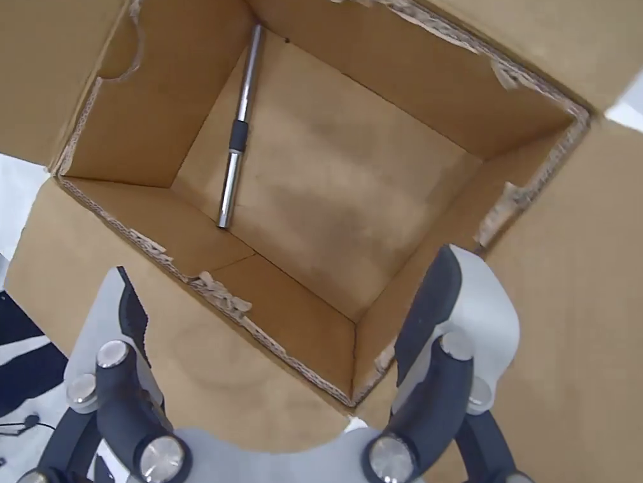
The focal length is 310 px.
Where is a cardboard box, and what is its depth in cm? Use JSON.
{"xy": [449, 53], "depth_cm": 18.6}
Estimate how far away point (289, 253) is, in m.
0.370
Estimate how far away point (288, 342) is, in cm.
23.7
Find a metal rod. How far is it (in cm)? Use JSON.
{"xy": [239, 132], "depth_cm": 35.2}
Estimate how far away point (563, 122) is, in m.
0.171
